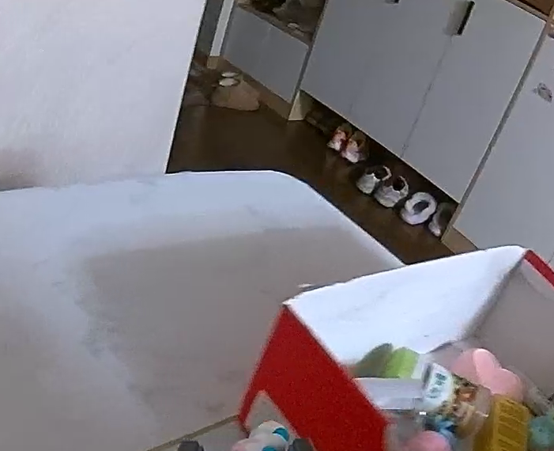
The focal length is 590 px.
How much extra depth does point <321, 119> have over point <35, 308>? Give it in m.
Answer:
2.44
How far is point <438, 162> from me, looking through this camera? Give it in m.
Answer:
2.28
Quick one: point <94, 140> nearer the lens than point <392, 247>? (yes/no)
Answer:
yes
Where along the depth axis is point <313, 270>, counting from the camera? Give it in m.
Answer:
0.56
What's the z-distance of point <230, 96> from the camera? Give it in m.
Answer:
2.80
